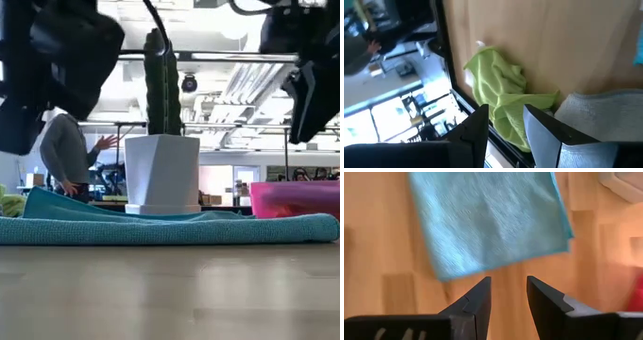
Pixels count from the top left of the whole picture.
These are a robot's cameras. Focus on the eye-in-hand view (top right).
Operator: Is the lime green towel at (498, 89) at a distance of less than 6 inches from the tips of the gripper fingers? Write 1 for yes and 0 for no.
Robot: 1
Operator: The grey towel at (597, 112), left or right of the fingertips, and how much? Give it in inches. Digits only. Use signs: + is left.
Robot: -3.5
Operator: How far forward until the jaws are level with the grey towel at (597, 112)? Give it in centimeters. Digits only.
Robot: 3.2
